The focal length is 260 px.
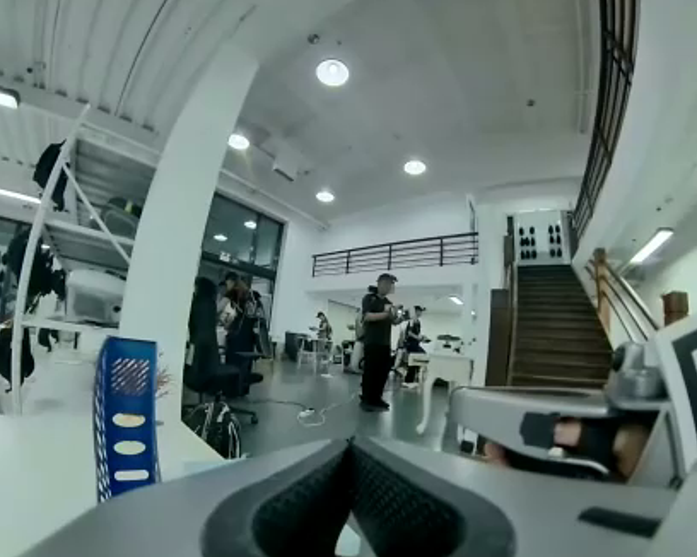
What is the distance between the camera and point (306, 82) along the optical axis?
4387 mm

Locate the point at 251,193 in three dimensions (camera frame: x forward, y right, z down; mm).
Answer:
(6949, -2693, -2427)

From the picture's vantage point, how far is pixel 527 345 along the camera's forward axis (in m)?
2.660

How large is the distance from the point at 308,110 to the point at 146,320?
220.73 inches

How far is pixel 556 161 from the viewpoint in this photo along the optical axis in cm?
508.2

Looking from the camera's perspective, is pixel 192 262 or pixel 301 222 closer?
pixel 192 262

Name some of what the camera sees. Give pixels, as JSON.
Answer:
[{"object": "desk", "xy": [0, 494]}, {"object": "file holder", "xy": [127, 419]}]

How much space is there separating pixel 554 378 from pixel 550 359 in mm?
317

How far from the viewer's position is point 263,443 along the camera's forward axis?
61.30 inches

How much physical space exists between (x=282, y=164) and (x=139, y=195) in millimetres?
5112

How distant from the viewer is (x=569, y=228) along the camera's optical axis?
4929 mm

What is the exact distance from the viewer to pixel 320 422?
2.165m

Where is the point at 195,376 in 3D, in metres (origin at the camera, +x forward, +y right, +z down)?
(1.612, -1.112, 0.691)

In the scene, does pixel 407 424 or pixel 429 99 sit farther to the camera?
pixel 429 99

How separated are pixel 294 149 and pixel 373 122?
6.807 feet

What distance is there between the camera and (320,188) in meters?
7.479

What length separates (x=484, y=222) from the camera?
2.149 metres

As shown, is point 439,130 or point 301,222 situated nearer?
point 439,130
